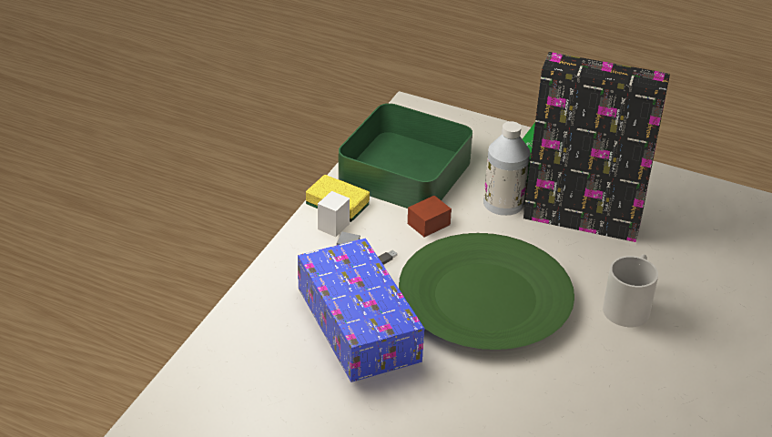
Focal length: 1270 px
Looking through the camera, the sponge at pixel [341, 188] is about 2.10 m away.
The segment joining the sponge at pixel [341, 188] and point [619, 101] has a length of 0.48 m.
The camera is separated from point [80, 323] by 2.94 m.
The estimated depth of the box at pixel [360, 309] from the camera is 1.81 m.
The z-distance from the camera to point [277, 220] is 3.26 m.
The difference in camera distance, point [0, 181] minus the block at pixel [333, 214], is 1.34 m.
Measured point to point, the mug at pixel [630, 290] and point [66, 398] are 1.41 m apart.
